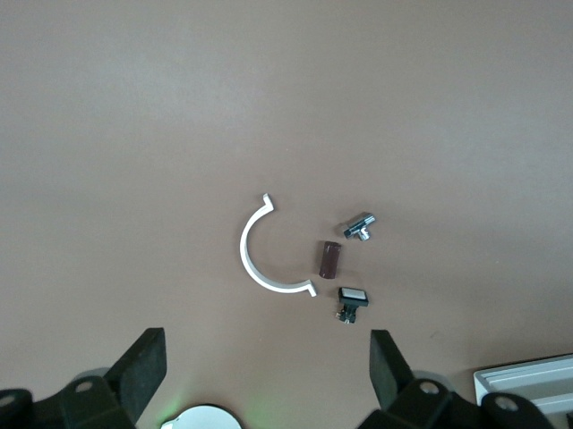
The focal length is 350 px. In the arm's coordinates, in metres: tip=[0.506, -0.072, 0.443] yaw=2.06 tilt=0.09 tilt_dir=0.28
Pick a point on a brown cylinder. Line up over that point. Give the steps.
Brown cylinder: pixel (331, 252)
Where the gripper would land: (288, 210)
Gap right in the image ≈ 0.073 m
Gap up in the image ≈ -0.072 m
Image right, in the arm's axes = (cos(yaw), sin(yaw)) = (cos(2.06), sin(2.06)) = (-0.470, 0.883)
Image up, in the arm's axes = (-sin(yaw), cos(yaw)) = (-0.883, -0.470)
Move = gap right × image right + gap up × image up = 0.073 × (-0.470, 0.883) + (-0.072) × (-0.883, -0.470) = (0.029, 0.098) m
New position = tip + move = (0.506, -0.072) + (0.029, 0.098) = (0.535, 0.026) m
Length of the move = √(0.029² + 0.098²) = 0.102 m
Lined up before the move (within 0.02 m)? 0.102 ≥ 0.02, so no
